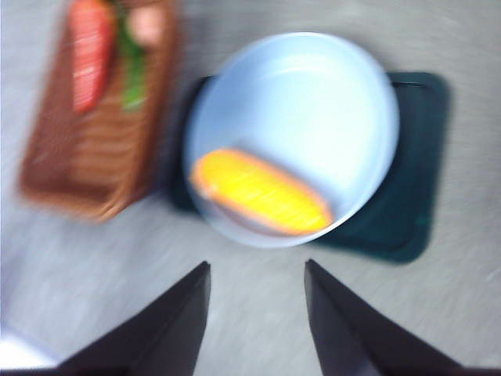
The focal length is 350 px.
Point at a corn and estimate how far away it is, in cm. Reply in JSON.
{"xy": [228, 176], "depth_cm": 31.1}
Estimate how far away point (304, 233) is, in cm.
29.3
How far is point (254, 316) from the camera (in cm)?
32.5
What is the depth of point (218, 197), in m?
0.327
